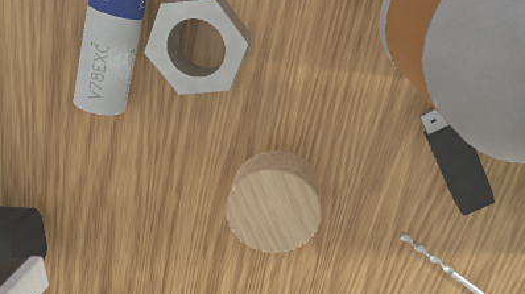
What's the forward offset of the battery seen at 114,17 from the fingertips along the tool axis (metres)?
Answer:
0.088
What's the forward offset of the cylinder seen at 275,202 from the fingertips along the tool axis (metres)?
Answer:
0.086
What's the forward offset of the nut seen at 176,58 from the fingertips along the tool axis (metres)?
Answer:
0.095
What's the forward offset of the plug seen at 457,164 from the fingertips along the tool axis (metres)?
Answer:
0.097
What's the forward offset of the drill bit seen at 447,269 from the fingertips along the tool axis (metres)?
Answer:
0.103
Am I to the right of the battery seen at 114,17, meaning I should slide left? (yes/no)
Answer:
Yes
